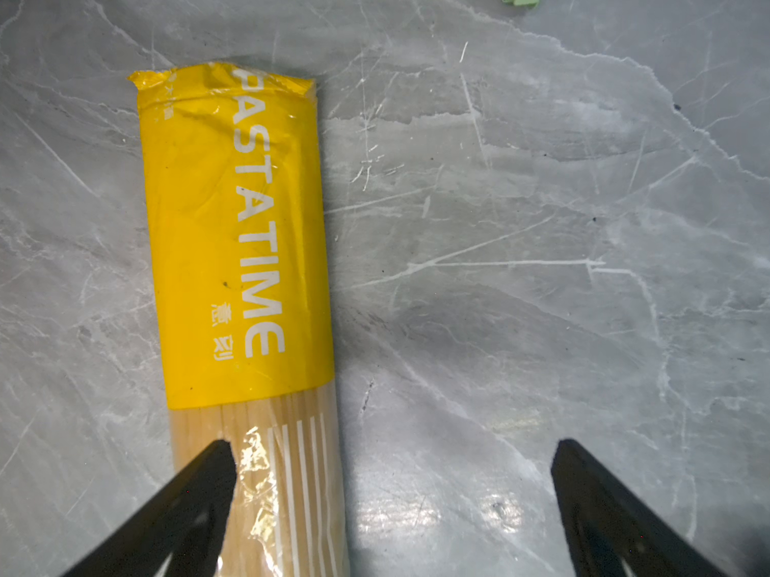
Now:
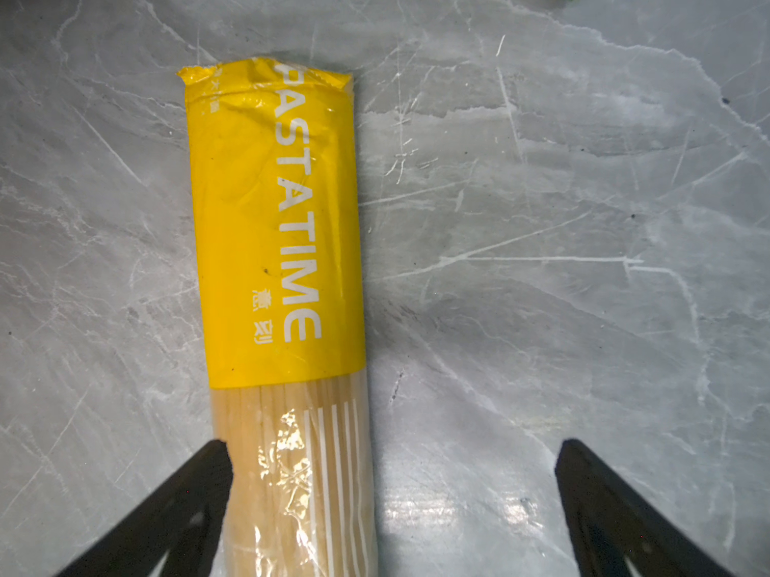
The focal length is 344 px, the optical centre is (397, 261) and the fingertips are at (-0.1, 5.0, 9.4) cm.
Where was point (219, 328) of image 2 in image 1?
[177, 345]
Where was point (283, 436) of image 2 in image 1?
[246, 456]
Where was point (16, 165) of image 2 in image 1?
out of view
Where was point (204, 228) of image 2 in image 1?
[160, 240]
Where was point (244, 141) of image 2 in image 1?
[201, 149]
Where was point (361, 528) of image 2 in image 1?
[331, 547]
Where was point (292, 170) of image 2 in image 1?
[252, 178]
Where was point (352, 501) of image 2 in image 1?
[321, 519]
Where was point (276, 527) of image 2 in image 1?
[240, 552]
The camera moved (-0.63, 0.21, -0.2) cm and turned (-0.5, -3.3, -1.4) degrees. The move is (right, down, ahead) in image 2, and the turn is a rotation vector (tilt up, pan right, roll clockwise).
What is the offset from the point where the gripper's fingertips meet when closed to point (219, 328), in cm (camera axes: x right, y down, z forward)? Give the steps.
In image 1: (177, 345)
Lens distortion: small
With the camera's turn undone = (177, 345) rotated by (0.5, 3.3, 1.4) degrees = (203, 334)
Parallax in x = 203 - 219 = -16 px
Pixels from centre = 203 - 397 = -194 px
Depth = (focal length × move right - pixels from centre × move ahead) / parallax = (344 × (-0.63) - (-194) × (-0.2)) / (-16) = (-216.72 - 38.8) / (-16) = -255.52 / (-16) = 16.0 cm
Right of the camera ≈ -8.3 cm
Down from the camera ≈ 2.9 cm
Offset = (right, down, depth) - fingertips = (-8.3, 2.9, 16.0) - (-0.1, 5.0, 9.4) = (-8.2, -2.1, 6.6) cm
Between the fingers? no
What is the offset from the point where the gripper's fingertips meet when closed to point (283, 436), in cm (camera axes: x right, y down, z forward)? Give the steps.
In image 1: (246, 456)
Lens distortion: small
With the camera's turn undone = (246, 456) rotated by (0.5, 3.3, 1.4) degrees = (265, 444)
Parallax in x = 265 - 283 = -18 px
Pixels from centre = 265 - 397 = -132 px
Depth = (focal length × move right - pixels from centre × move ahead) / parallax = (344 × (-0.63) - (-132) × (-0.2)) / (-18) = (-216.72 - 26.4) / (-18) = -243.12 / (-18) = 13.5 cm
Right of the camera ≈ -4.5 cm
Down from the camera ≈ 6.5 cm
Offset = (right, down, depth) - fingertips = (-4.5, 6.5, 13.5) - (-0.1, 5.0, 9.4) = (-4.4, 1.5, 4.1) cm
Between the fingers? no
